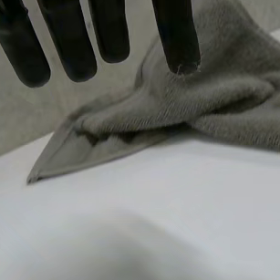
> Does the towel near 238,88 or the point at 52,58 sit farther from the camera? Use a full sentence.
As for the towel near 238,88 and the point at 52,58, the farther away is the point at 52,58.
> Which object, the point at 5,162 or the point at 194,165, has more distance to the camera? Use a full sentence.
Of the point at 5,162 and the point at 194,165, the one sitting further away is the point at 5,162.
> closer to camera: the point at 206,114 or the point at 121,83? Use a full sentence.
Of the point at 206,114 and the point at 121,83, the camera is closer to the point at 206,114.
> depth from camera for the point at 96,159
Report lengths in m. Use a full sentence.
The distance between the lens and the point at 96,159 is 0.399 m.
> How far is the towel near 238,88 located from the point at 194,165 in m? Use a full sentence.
Taking depth into account, the towel near 238,88 and the point at 194,165 are 0.090 m apart.
